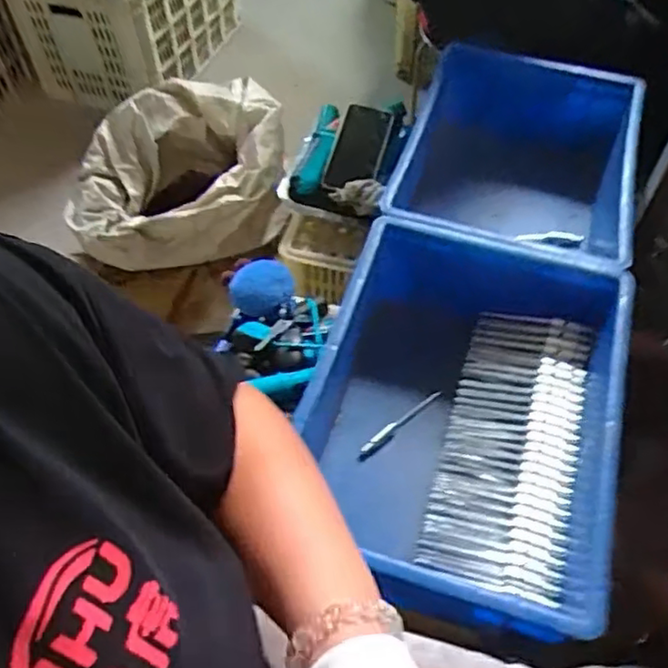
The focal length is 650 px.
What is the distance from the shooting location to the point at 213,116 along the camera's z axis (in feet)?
3.631

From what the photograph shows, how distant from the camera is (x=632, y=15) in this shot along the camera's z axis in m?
1.011

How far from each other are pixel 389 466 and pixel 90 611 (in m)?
0.517

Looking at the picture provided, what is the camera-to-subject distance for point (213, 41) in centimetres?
151.0

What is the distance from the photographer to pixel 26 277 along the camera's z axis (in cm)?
23.7

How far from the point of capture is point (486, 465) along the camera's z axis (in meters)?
0.689

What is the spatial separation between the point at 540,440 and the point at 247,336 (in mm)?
344

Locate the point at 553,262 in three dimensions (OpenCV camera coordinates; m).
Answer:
(0.250, -0.081, 0.741)

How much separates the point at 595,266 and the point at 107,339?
1.931ft

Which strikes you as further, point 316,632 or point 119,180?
point 119,180

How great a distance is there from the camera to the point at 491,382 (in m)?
0.743

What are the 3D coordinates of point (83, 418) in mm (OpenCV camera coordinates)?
(-94, 31, 243)

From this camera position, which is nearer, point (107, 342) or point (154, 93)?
point (107, 342)

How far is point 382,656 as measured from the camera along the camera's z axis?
293mm

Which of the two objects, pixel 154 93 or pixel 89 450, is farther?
pixel 154 93

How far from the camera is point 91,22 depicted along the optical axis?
130.6 centimetres

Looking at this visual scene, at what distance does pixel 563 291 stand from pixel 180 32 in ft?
3.459

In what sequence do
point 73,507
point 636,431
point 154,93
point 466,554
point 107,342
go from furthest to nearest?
point 154,93 > point 636,431 > point 466,554 > point 107,342 > point 73,507

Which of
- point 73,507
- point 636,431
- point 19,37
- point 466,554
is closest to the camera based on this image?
point 73,507

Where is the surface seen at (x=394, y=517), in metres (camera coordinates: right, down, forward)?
(0.063, 0.191, 0.678)

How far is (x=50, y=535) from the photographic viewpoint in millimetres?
220

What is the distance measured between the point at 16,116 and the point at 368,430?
1.248m

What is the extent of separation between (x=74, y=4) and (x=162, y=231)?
23.33 inches
